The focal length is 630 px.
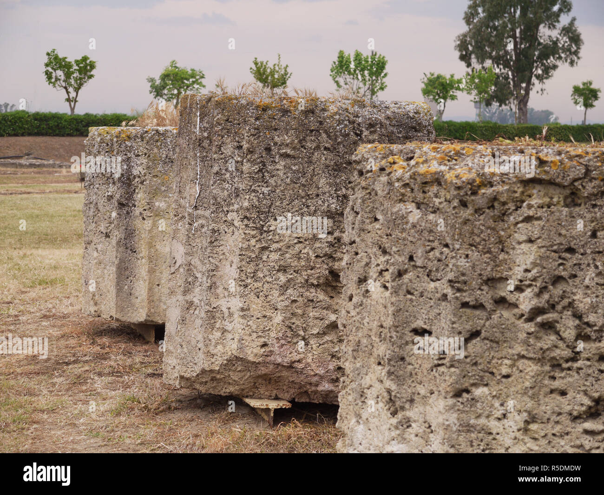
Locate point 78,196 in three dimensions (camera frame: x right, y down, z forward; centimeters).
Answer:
(-746, -169, 2091)

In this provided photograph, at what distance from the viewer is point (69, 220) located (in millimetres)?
16344

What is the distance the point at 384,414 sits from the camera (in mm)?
2914

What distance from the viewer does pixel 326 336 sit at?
4.55m

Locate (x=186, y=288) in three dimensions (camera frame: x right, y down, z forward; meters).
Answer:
(-0.87, 0.31, 4.71)

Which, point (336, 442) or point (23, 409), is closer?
point (336, 442)

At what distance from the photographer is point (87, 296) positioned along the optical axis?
718cm

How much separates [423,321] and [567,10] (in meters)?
55.8

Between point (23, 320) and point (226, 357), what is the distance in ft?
14.7

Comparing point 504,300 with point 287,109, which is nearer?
point 504,300

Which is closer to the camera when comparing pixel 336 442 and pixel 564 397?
pixel 564 397

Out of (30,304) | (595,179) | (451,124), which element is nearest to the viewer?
(595,179)

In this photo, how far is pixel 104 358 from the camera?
6656mm

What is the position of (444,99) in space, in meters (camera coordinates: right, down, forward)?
(11.04, -11.45, 48.34)

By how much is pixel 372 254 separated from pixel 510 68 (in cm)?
5340

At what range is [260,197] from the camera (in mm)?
4441

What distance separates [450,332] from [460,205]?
54 cm

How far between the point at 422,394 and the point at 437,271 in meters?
0.55

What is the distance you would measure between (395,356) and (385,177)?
0.83 meters

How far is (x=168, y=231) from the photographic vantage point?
267 inches

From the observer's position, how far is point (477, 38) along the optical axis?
51875 millimetres

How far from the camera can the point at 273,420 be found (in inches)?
190

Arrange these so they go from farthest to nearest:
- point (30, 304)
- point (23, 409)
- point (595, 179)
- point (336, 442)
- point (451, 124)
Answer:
1. point (451, 124)
2. point (30, 304)
3. point (23, 409)
4. point (336, 442)
5. point (595, 179)
